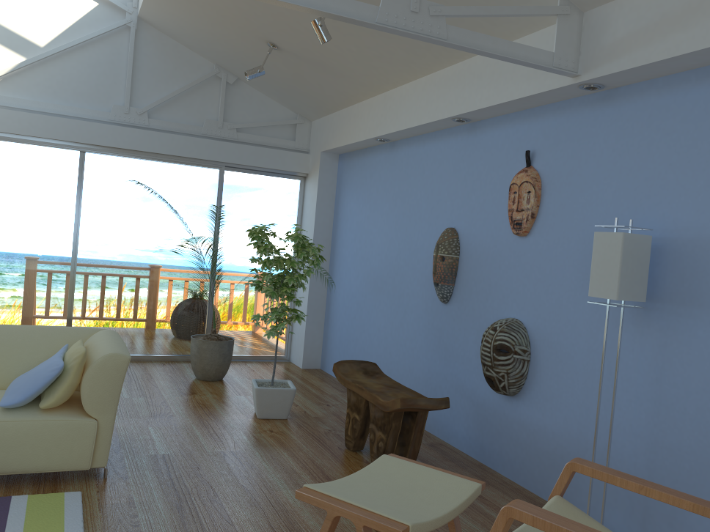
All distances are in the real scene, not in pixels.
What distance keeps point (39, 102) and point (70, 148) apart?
18.2 inches

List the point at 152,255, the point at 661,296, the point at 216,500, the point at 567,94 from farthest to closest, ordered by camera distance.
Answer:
the point at 152,255 → the point at 567,94 → the point at 216,500 → the point at 661,296

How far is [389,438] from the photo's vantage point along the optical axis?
3.70 meters

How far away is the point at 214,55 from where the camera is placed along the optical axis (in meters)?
6.19

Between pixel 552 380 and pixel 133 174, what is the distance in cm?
439

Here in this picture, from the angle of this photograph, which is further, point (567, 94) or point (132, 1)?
point (132, 1)

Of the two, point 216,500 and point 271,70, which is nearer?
point 216,500

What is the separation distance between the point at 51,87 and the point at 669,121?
5180 mm

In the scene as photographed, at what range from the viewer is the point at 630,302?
3.10m

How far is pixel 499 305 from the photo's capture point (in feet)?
13.2

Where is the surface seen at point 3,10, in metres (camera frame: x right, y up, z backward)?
(-3.07, 2.23, -5.68)

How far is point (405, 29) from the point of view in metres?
2.84

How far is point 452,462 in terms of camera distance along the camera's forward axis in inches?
159

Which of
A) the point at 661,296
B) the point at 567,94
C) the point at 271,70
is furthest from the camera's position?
the point at 271,70

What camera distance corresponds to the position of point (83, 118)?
5953 mm

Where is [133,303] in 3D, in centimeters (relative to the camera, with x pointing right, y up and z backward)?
(-212, -35, -625)

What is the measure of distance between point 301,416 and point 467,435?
1.26 m

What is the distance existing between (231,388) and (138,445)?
1.65 m

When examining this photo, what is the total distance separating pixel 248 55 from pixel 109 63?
1352 millimetres

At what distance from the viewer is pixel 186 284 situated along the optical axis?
645 centimetres

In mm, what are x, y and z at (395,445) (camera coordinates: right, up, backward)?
(233, -1026, -3729)

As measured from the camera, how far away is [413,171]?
16.9ft
